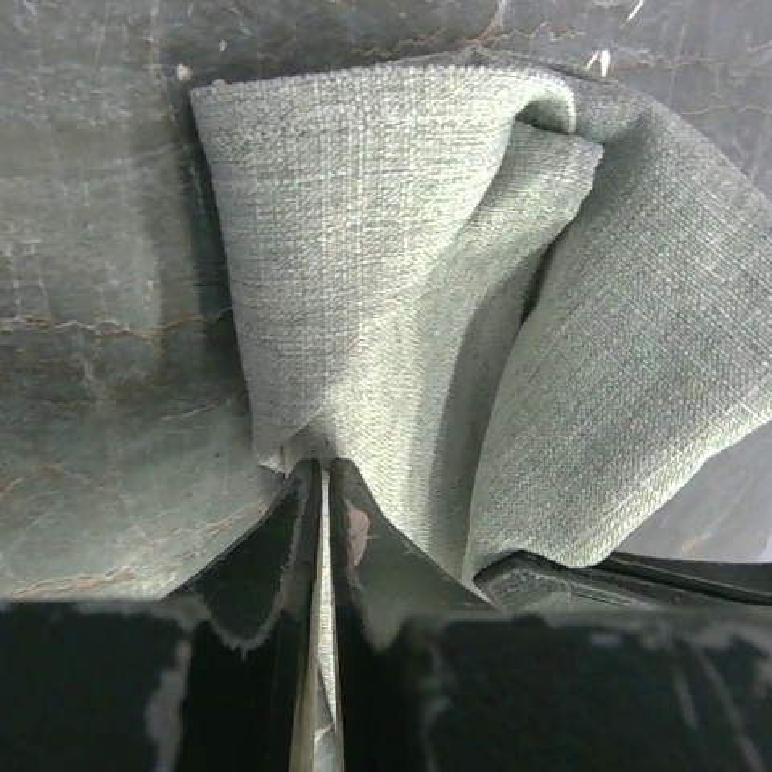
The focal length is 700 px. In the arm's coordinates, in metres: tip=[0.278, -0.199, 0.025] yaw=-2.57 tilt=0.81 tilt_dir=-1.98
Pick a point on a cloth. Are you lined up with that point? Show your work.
Cloth: at (536, 304)
Going straight down, the gripper lands at: (271, 441)
Error right in the picture: about 0.054 m
Error up in the picture: about 0.028 m
Picture right, in the arm's axes = (cos(yaw), sin(yaw)) = (cos(-2.57), sin(-2.57)) = (-0.841, -0.541)
Picture up, in the arm's axes = (-sin(yaw), cos(yaw)) = (0.541, -0.841)
Move = error right * picture right + error up * picture up = 0.054 * (-0.841, -0.541) + 0.028 * (0.541, -0.841) = (-0.030, -0.053) m
New position = tip + move = (0.278, -0.199) + (-0.030, -0.053) = (0.248, -0.252) m
Length of the move = sqrt((-0.030)^2 + (-0.053)^2) = 0.061 m
Lined up (within 0.02 m)? 0.061 >= 0.02, so no
